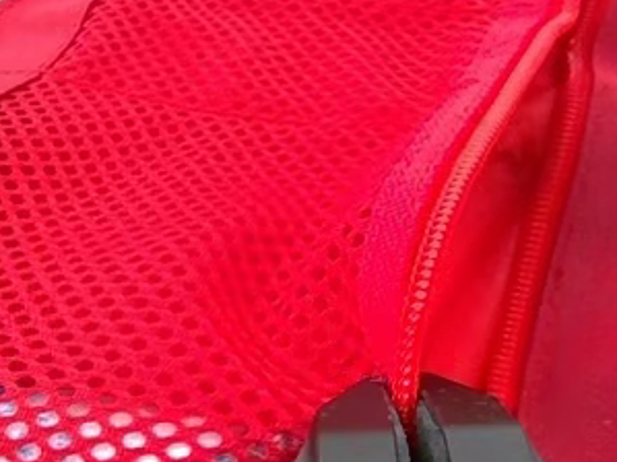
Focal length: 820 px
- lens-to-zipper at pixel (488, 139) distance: 0.141 m
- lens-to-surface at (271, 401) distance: 0.111 m
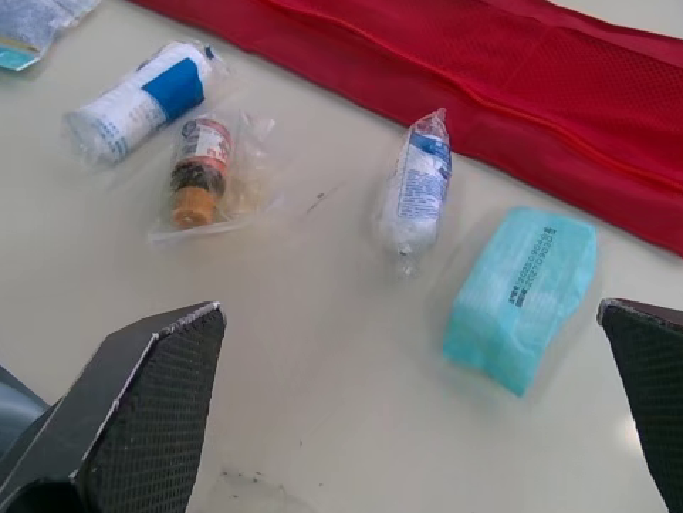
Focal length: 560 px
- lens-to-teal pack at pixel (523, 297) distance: 0.231 m
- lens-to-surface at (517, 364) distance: 0.221 m
